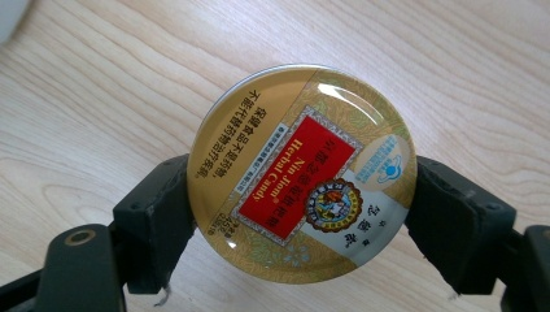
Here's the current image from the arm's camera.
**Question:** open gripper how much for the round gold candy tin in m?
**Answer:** 0.066 meters.

